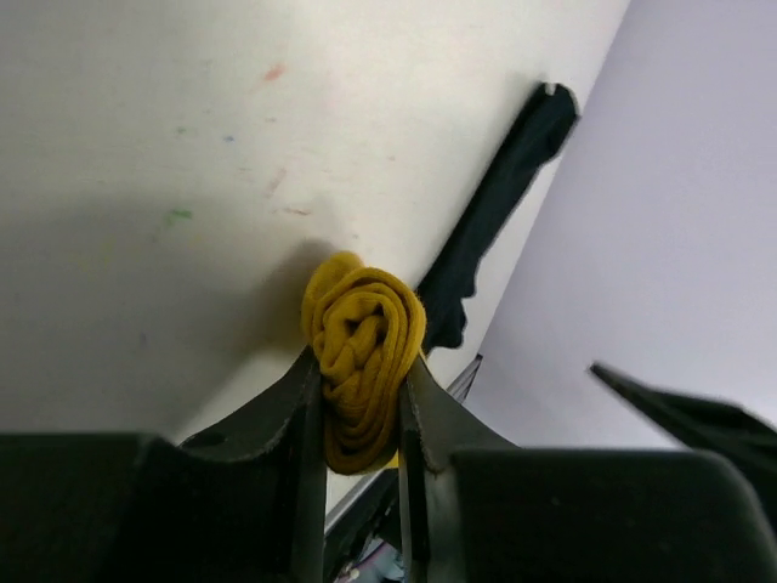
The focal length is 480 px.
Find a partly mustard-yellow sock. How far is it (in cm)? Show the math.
Position in the image: (362, 318)
Endpoints: (320, 367), (418, 350)
Span in the image = √((418 − 320)² + (367 − 350)²) = 99 px
Actual span ≈ 2.5 cm
Depth = focal length × actual span ÷ span in the image = 480 × 2.5 ÷ 99 = 12.1 cm
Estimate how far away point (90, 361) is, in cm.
9.6
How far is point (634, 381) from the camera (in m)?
0.170
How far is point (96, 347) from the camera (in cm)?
9.6
